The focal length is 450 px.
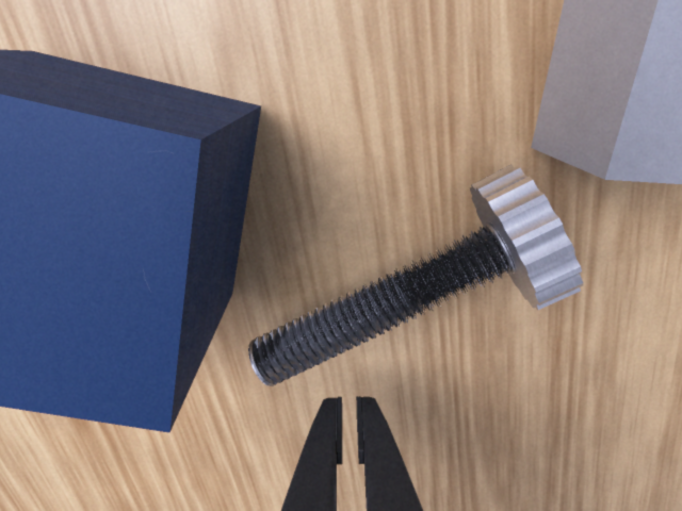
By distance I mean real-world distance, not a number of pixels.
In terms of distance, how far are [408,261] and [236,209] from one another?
0.191 feet

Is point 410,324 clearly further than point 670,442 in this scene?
No

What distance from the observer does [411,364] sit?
161 mm

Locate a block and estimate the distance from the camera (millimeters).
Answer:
(675, 92), 88 millimeters

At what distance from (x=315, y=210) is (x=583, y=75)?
0.079 metres

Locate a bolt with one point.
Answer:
(497, 248)

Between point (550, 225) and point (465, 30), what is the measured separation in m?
0.058

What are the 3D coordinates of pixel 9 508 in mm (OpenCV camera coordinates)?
(-138, 105, 188)

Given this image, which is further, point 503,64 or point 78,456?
point 78,456

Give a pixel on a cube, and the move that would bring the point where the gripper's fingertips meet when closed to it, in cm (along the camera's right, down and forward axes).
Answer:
[62,232], offset (-4.9, -4.9, -6.1)

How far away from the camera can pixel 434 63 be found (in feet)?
0.399

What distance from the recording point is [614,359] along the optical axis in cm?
16.1

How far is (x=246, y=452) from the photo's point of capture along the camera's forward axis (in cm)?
17.7

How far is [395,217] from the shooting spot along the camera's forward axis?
0.456 feet

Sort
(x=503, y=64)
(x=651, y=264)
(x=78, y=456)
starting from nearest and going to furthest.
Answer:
(x=503, y=64) < (x=651, y=264) < (x=78, y=456)

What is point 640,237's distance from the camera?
0.468 ft

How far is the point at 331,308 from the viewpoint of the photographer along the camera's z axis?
12.9 centimetres

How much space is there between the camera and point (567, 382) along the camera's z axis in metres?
0.165

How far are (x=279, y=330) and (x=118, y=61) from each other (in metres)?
0.086

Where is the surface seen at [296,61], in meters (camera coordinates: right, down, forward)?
(-0.012, -0.053, 0.121)
